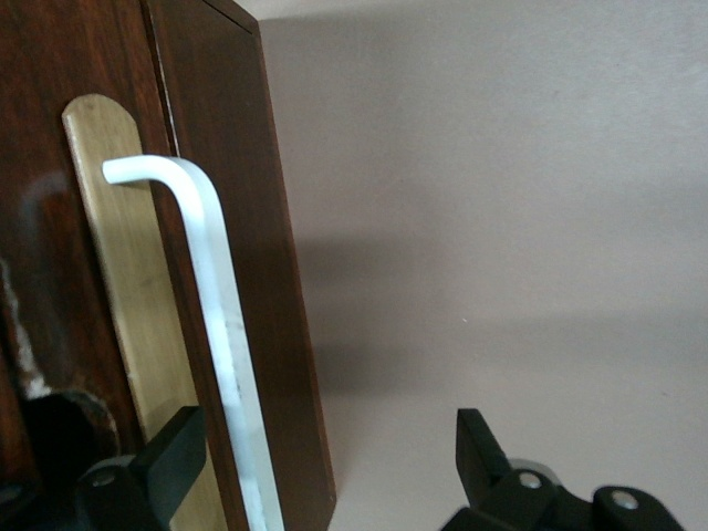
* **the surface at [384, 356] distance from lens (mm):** 297
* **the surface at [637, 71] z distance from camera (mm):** 228
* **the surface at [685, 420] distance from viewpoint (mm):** 260
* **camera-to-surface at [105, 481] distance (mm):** 102
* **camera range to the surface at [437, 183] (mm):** 264
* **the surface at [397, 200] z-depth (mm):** 272
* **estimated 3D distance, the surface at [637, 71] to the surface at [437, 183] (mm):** 120
